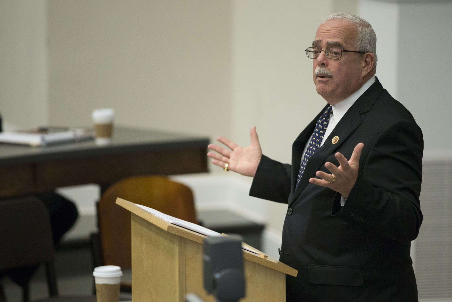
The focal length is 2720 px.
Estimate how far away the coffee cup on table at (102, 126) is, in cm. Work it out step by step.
Opposite edges: (102, 108), (102, 144)
Real size ≈ 12.2 cm
Size in the image = 144 - 108 = 36 px
Depth = focal length × real size / size in the image = 2720 × 12.2 / 36 = 921.8 cm
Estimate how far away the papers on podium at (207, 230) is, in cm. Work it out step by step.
Opposite edges: (145, 210), (262, 253)
Real size ≈ 33.6 cm
Size in the image = √((262 - 145)² + (253 - 210)²) = 125 px
Depth = focal length × real size / size in the image = 2720 × 33.6 / 125 = 731.1 cm
